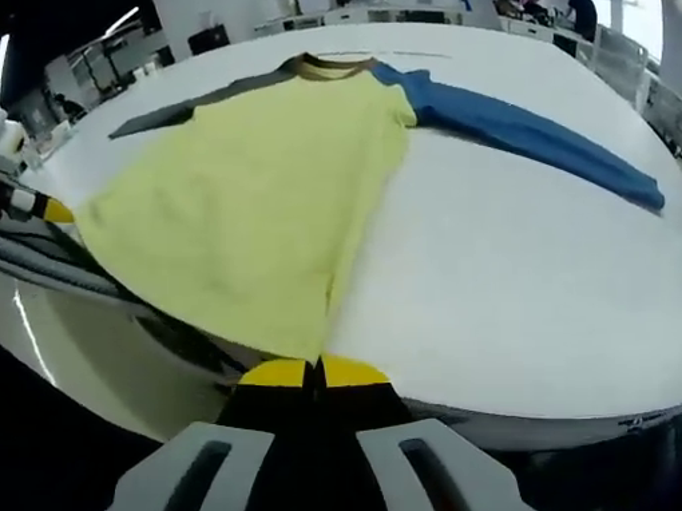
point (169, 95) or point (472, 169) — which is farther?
point (169, 95)

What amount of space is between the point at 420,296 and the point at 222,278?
4.36 inches

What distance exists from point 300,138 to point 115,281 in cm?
20.8

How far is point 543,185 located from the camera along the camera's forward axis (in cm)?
17.5

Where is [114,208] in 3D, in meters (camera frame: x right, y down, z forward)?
(-0.240, -0.046, 0.227)

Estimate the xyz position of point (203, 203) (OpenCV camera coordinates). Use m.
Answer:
(-0.107, -0.040, 0.201)

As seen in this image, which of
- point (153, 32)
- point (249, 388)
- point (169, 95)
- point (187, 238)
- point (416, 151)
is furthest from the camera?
point (153, 32)

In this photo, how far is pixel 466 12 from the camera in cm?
137.2

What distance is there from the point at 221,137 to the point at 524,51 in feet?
2.513

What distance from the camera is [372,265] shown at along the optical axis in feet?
0.501

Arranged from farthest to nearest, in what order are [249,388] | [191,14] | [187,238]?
[191,14], [187,238], [249,388]

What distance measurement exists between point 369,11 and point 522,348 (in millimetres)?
2597

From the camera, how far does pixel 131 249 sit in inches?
7.09

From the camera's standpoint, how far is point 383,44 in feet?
1.685

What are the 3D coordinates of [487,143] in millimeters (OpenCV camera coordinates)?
(135, -97, 217)

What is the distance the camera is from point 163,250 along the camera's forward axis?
176mm

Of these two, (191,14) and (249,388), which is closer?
(249,388)

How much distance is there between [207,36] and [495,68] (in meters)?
2.810

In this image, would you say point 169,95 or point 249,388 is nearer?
point 249,388

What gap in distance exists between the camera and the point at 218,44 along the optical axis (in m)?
1.986

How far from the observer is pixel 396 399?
8.1 centimetres

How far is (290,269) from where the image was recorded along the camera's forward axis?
0.158 meters

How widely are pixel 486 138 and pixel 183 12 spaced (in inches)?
136.30
